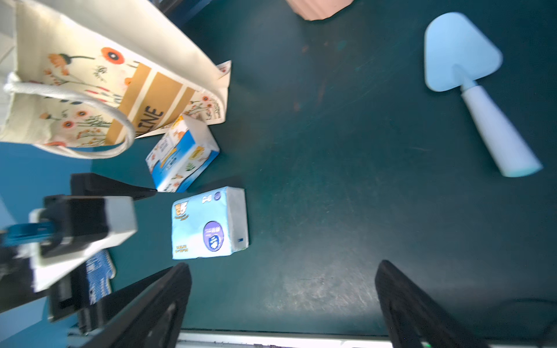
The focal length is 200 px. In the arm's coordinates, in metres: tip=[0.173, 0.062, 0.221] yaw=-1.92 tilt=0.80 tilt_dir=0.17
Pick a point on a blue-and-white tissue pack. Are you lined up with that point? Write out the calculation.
Blue-and-white tissue pack: pixel (209, 218)
Spot straight below the gripper: (347, 232)
Error right in the picture ≈ -0.210 m
Error up in the picture ≈ 0.016 m
Picture right, in the arm's axes = (cos(yaw), sin(yaw)) = (cos(-1.92), sin(-1.92)) = (-0.342, -0.940)
Picture up, in the arm's axes = (-sin(yaw), cos(yaw)) = (0.940, -0.342)
Move = error right × picture right + error up × picture up = -0.210 × (-0.342, -0.940) + 0.016 × (0.940, -0.342) = (0.087, 0.192) m
New position = tip + move = (0.173, 0.062) + (0.087, 0.192) = (0.260, 0.254) m
Length of the move = √(0.087² + 0.192²) = 0.211 m
Lined up (within 0.02 m)? 0.211 ≥ 0.02, so no
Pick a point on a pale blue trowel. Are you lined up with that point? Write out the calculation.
Pale blue trowel: pixel (463, 57)
Spot straight below the gripper: (347, 232)
Error right in the picture ≈ 0.155 m
Error up in the picture ≈ 0.206 m
Picture right, in the arm's axes = (cos(yaw), sin(yaw)) = (cos(-1.92), sin(-1.92)) = (-0.342, -0.940)
Picture up, in the arm's axes = (-sin(yaw), cos(yaw)) = (0.940, -0.342)
Move = error right × picture right + error up × picture up = 0.155 × (-0.342, -0.940) + 0.206 × (0.940, -0.342) = (0.141, -0.216) m
New position = tip + move = (0.173, 0.062) + (0.141, -0.216) = (0.314, -0.154) m
Length of the move = √(0.141² + (-0.216)²) = 0.258 m
Lined up (within 0.02 m)? 0.258 ≥ 0.02, so no
